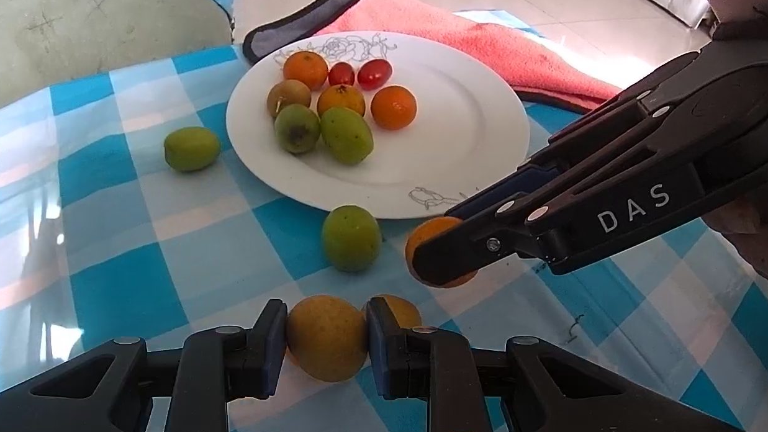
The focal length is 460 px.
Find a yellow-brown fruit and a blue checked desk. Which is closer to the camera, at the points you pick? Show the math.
Yellow-brown fruit: pixel (326, 346), depth ≈ 13.9 cm
Blue checked desk: pixel (112, 254), depth ≈ 23.6 cm
Depths: 13.9 < 23.6
Closer: yellow-brown fruit
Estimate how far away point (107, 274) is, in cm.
22.6
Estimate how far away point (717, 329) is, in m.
0.20
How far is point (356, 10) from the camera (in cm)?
38.6
